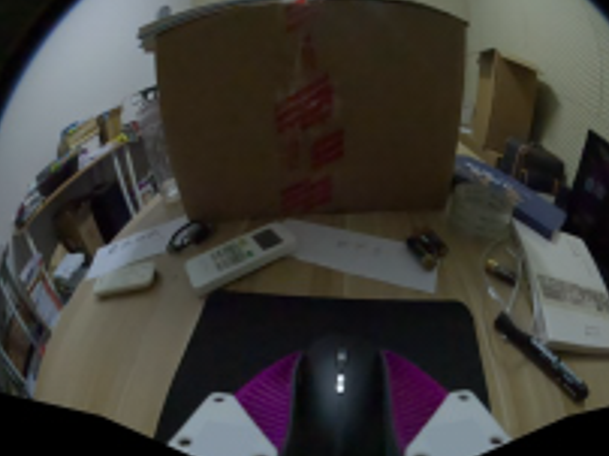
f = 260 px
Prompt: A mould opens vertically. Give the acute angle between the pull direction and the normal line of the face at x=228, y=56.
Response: 90 degrees

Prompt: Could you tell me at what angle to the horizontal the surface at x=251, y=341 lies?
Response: 1 degree

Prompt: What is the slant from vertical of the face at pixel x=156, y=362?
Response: 90 degrees

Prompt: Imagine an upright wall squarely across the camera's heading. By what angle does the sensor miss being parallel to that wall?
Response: 33 degrees

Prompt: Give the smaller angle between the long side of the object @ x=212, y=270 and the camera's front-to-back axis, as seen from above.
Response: 60 degrees

